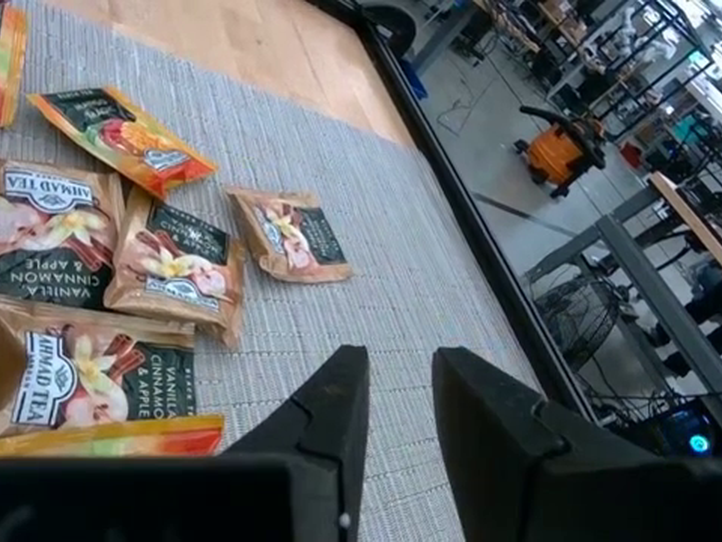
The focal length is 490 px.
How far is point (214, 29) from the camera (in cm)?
38.9
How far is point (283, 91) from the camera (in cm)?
40.0
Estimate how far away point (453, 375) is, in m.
0.088
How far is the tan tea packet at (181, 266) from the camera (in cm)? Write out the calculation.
Actual size ~ 6.1 cm
Opposite edges: (118, 247), (242, 286)
Size in pixels = sqrt((242 - 118)**2 + (286 - 247)**2) = 130 px
Distance = focal length * actual size / size in pixels = 490 * 6.1 / 130 = 23.0 cm
